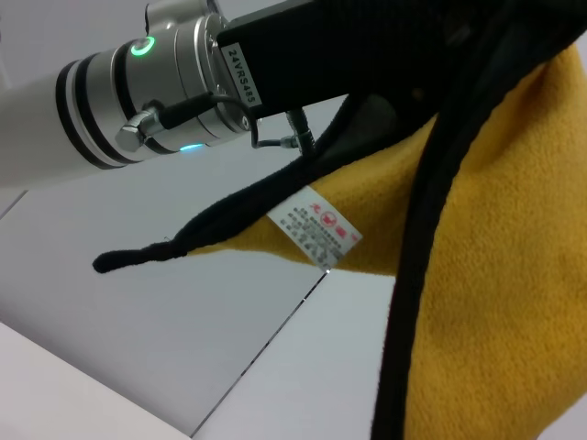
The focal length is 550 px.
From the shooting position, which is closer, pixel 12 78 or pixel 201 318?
pixel 12 78

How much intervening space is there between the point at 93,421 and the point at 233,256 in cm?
26.6

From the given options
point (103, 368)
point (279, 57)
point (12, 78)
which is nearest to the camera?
point (279, 57)

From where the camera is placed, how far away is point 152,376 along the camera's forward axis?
0.739 metres

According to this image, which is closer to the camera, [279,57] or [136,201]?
[279,57]

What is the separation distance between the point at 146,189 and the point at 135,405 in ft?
0.939

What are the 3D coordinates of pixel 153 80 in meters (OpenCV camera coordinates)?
(-0.067, -0.065, 0.258)

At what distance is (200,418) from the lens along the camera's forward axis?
79.2 cm

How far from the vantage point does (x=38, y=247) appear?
0.627 meters

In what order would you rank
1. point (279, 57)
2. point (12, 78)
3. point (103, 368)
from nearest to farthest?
point (279, 57)
point (12, 78)
point (103, 368)

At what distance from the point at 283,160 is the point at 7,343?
1.280 ft

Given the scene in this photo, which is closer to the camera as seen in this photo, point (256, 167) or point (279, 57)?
point (279, 57)

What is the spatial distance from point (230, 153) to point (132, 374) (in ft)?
1.027

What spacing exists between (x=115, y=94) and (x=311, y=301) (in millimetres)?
586

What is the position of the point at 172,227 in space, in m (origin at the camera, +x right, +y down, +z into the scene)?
(-0.159, 0.008, 0.699)

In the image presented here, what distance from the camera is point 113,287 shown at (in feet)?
2.236

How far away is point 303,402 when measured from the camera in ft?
2.362

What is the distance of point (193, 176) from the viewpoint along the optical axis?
69.6 cm

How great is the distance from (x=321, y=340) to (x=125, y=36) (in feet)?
1.488

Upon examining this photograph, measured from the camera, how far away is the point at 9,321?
631mm

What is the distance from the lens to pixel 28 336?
0.646 m

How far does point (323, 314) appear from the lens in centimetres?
78.7

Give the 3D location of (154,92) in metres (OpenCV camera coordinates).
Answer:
(-0.067, -0.060, 0.259)
